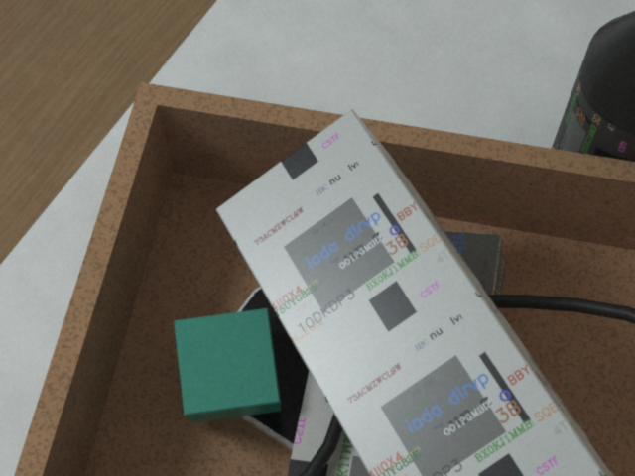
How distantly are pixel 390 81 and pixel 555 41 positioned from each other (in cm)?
11.1

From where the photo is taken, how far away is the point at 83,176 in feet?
2.142

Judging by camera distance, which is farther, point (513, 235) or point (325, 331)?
point (513, 235)

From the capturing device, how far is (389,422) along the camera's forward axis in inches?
17.66

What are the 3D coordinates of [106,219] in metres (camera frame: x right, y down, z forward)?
(-0.107, -0.009, 0.555)

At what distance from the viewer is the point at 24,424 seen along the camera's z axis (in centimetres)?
58.4

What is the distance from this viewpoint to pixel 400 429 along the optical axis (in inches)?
17.56

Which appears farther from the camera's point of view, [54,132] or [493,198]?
[54,132]

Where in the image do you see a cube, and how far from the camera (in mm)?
(227, 366), 534 mm

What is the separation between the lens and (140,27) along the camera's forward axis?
1496 millimetres

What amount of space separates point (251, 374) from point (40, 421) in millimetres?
102

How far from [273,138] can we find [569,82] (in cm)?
20.6

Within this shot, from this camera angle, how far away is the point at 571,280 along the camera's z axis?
2.028 ft

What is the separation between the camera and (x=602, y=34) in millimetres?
548

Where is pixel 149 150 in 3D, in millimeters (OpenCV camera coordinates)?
(-90, -47, 586)

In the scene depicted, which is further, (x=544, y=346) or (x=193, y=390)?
(x=544, y=346)

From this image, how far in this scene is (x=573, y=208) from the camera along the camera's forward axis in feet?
1.964

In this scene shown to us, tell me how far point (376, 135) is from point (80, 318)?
0.590 ft
